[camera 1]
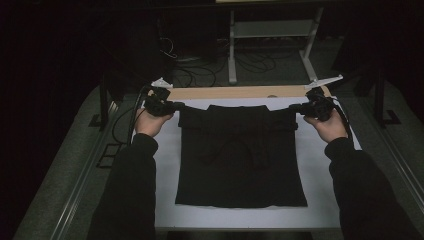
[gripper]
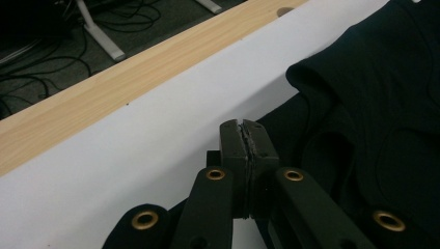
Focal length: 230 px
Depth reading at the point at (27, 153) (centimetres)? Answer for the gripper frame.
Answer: around 26.7 cm
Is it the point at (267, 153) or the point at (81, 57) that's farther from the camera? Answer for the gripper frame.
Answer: the point at (81, 57)
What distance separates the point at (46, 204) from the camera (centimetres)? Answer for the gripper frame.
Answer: around 21.6 cm
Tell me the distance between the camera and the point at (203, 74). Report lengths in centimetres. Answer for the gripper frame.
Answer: around 31.1 cm
